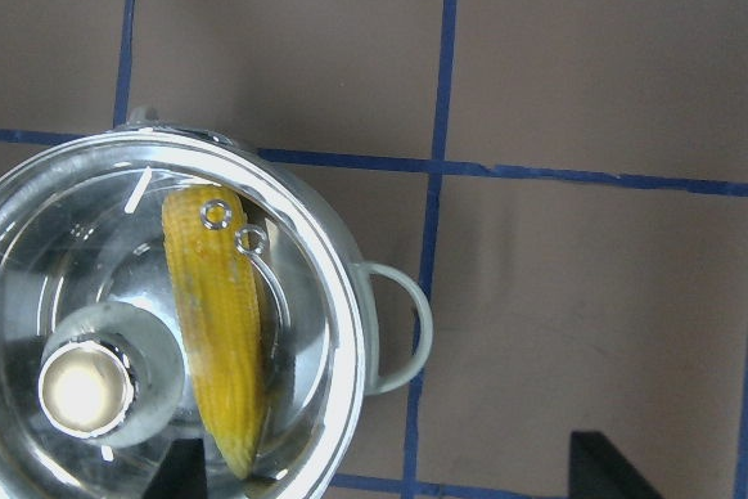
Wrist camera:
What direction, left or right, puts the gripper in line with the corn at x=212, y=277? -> Left
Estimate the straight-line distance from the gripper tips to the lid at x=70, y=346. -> Approximately 16.2 centimeters
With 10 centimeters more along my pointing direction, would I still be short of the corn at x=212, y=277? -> Yes
